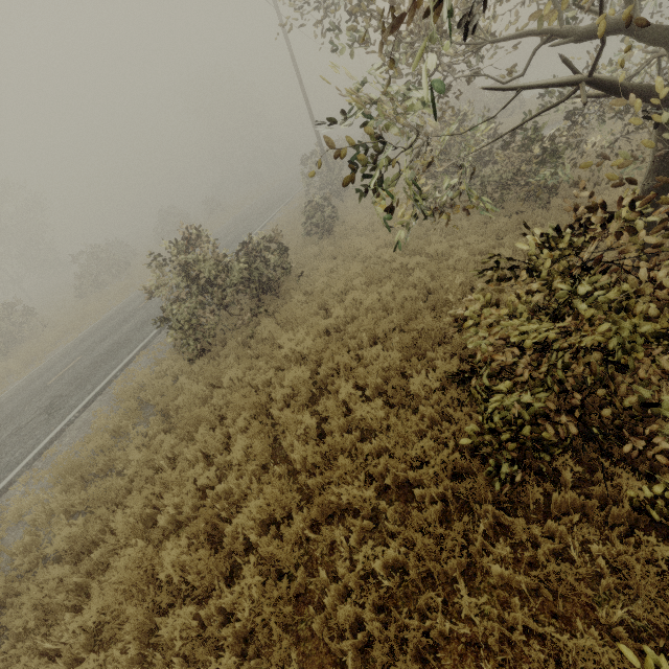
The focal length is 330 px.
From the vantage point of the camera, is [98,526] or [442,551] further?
[98,526]

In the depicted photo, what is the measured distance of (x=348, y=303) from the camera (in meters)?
9.50

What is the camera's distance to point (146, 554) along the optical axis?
5105mm

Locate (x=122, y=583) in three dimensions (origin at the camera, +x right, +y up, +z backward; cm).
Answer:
(-322, -380, -509)

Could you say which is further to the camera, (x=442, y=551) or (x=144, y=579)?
(x=144, y=579)

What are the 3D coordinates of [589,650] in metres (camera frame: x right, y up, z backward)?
(2.20, -2.73, -2.89)

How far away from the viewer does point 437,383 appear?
5.89 metres

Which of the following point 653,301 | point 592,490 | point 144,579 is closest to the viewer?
point 653,301

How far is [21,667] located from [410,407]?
6.68 m

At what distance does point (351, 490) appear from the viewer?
15.1ft

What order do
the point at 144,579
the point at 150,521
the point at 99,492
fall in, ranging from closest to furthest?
1. the point at 144,579
2. the point at 150,521
3. the point at 99,492

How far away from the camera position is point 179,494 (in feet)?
20.5

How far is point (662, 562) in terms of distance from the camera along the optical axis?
127 inches

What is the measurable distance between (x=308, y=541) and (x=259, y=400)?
9.99 feet

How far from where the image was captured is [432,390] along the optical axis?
616cm

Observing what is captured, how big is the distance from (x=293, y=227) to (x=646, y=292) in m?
19.4

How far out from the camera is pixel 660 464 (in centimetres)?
390

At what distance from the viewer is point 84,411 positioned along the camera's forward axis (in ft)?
34.9

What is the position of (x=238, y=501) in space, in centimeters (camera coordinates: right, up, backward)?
(-168, -293, -589)

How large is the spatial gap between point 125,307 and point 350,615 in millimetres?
20057

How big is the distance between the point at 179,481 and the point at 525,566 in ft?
19.0

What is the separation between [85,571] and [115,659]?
1.88m

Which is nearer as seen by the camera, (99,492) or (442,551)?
(442,551)
